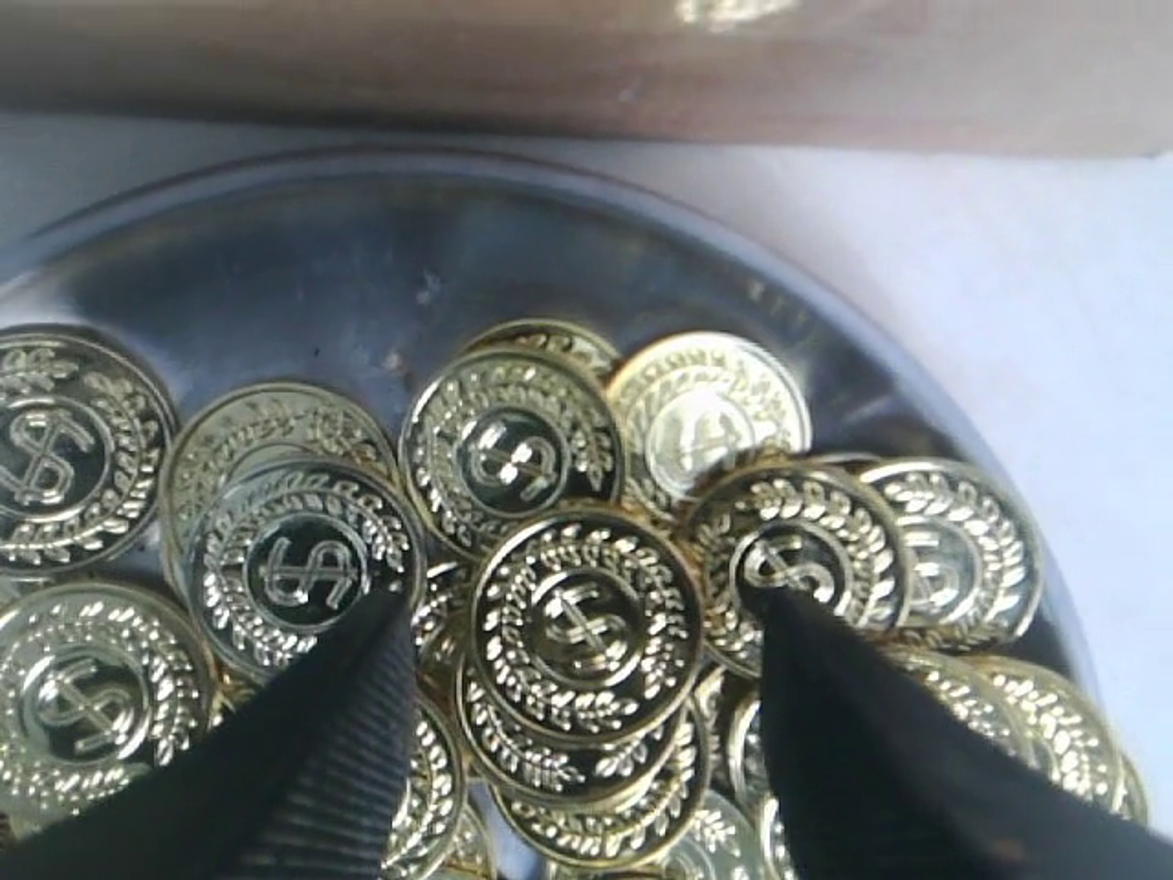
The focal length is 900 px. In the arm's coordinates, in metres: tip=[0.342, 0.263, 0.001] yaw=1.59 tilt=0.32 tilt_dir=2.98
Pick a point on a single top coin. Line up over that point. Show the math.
Single top coin: at (587, 624)
Where the gripper would land: (592, 646)
Gap right in the image ~ -0.001 m
Gap up in the image ~ 0.003 m
Image right, in the arm's axes = (cos(yaw), sin(yaw)) = (cos(1.59), sin(1.59)) = (-0.019, 1.000)
Image up, in the arm's axes = (-sin(yaw), cos(yaw)) = (-1.000, -0.019)
Move = gap right * image right + gap up * image up = -0.001 * (-0.019, 1.000) + 0.003 * (-1.000, -0.019) = (-0.003, -0.001) m
Target = tip + move = (0.342, 0.263) + (-0.003, -0.001) = (0.339, 0.262) m
Length of the move = sqrt((-0.003)**2 + (-0.001)**2) = 0.003 m
Already lined up (within 0.02 m)? 0.003 < 0.02, so yes
